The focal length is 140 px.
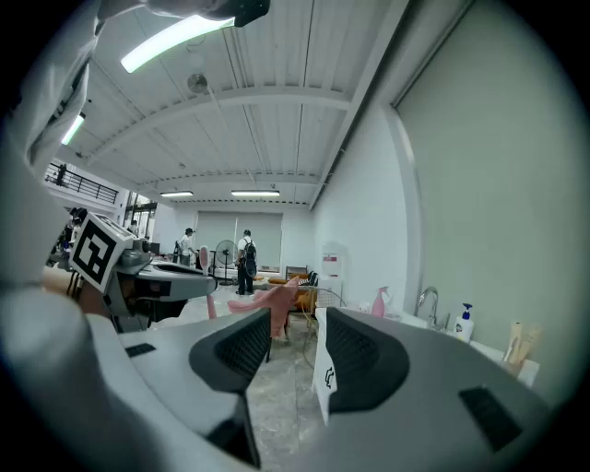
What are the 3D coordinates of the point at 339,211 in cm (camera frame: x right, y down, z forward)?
(67.5, -42.5, 214.3)

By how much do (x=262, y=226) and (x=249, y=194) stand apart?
140.6cm

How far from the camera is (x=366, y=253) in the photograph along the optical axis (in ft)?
4.119

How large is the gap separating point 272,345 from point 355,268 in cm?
139.0

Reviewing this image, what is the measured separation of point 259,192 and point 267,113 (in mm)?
1853

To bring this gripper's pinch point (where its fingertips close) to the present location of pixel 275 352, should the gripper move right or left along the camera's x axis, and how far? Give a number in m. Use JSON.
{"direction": "left", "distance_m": 0.249}

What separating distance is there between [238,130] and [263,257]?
3508 mm

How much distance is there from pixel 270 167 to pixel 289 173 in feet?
1.538

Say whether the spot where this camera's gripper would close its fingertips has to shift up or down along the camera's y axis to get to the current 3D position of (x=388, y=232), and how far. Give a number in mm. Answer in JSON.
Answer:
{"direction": "up", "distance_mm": 95}

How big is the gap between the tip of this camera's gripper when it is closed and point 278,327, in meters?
1.543

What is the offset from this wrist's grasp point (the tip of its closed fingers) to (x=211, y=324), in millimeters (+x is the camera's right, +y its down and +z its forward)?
(-40, -5, -43)

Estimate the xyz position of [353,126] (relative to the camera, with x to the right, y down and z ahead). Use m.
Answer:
(0.780, -1.547, 1.556)

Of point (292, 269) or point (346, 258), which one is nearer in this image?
point (346, 258)

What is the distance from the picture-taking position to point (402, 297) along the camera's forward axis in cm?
72.5

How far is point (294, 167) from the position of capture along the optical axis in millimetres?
2760

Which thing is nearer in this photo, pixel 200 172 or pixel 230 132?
pixel 230 132

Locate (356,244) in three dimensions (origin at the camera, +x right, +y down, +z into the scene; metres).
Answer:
(0.658, 0.072, 1.486)

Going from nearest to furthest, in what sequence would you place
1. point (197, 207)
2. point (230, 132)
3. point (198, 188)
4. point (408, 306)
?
point (408, 306) → point (230, 132) → point (198, 188) → point (197, 207)

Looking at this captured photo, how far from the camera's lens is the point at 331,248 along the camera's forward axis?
6.105 ft

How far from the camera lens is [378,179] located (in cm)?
108.4

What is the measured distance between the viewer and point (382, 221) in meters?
1.036

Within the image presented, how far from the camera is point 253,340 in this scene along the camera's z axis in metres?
0.075

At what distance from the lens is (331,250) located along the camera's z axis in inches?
73.19

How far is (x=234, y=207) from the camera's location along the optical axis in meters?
4.383

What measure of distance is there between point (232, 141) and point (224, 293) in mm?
3436

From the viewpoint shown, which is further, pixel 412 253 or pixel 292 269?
pixel 292 269

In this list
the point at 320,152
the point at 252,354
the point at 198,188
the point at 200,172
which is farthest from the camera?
the point at 198,188
